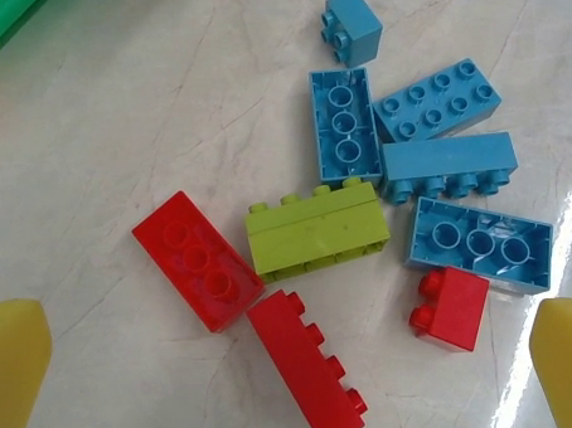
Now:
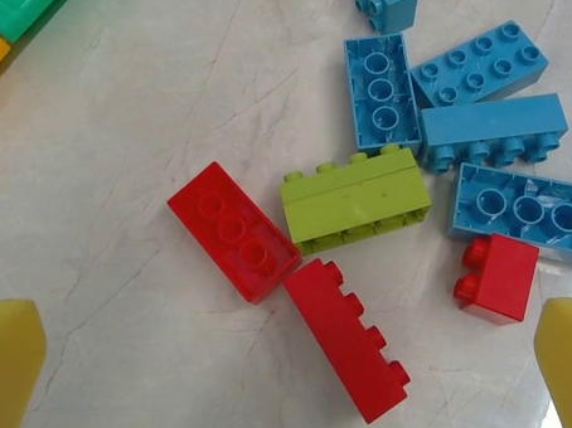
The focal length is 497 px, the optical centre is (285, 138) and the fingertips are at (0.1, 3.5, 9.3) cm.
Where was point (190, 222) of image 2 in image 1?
[155, 251]
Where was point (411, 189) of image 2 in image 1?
[371, 223]
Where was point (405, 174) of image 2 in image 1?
[365, 207]
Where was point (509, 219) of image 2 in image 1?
[463, 251]
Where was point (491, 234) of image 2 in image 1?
[446, 267]
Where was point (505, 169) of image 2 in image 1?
[460, 202]
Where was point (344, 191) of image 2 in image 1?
[307, 224]
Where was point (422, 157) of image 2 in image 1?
[382, 189]
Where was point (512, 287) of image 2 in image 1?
[464, 317]
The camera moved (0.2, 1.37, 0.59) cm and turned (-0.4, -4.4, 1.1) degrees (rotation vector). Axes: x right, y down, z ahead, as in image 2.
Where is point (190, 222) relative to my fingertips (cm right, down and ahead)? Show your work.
Same point in image 1: (155, 251)
Lens distortion: small
Without the rotation = (155, 251) rotated by (0.4, 4.4, -1.1) degrees = (197, 248)
Shift in y = 248 - 222 = 26 px
Pixels from centre = 248 - 138 = 110 px
Depth = (focal length * move down - pixels from centre * move ahead) / shift = (497 * 1.37 - 110 * 0.59) / 26 = (680.89 - 64.9) / 26 = 615.99 / 26 = 23.7 cm
Right of the camera = (x - centre x) * depth / focal length = (190 - 285) * 23.7 / 497 = -4.5 cm
Down from the camera = (y - centre y) * depth / focal length = (222 - 138) * 23.7 / 497 = 4.0 cm
Offset = (right, down, depth) - fingertips = (-4.5, 4.0, 23.7) - (0.1, 3.5, 9.3) = (-4.6, 0.5, 14.4) cm
If I closed now, would that point be between the fingertips? no
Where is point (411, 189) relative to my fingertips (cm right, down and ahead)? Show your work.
Same point in image 1: (371, 223)
Lens distortion: small
Without the rotation = (371, 223) rotated by (0.4, 4.4, -1.1) degrees = (412, 219)
Shift in y = 219 - 189 = 30 px
Pixels from centre = 219 - 138 = 81 px
Depth = (focal length * move down - pixels from centre * move ahead) / shift = (497 * 1.37 - 81 * 0.59) / 30 = (680.89 - 47.79) / 30 = 633.1 / 30 = 21.1 cm
Right of the camera = (x - centre x) * depth / focal length = (411 - 285) * 21.1 / 497 = 5.3 cm
Down from the camera = (y - centre y) * depth / focal length = (189 - 138) * 21.1 / 497 = 2.2 cm
Offset = (right, down, depth) - fingertips = (5.3, 2.2, 21.1) - (0.1, 3.5, 9.3) = (5.2, -1.3, 11.8) cm
If I closed now, would that point be between the fingertips? no
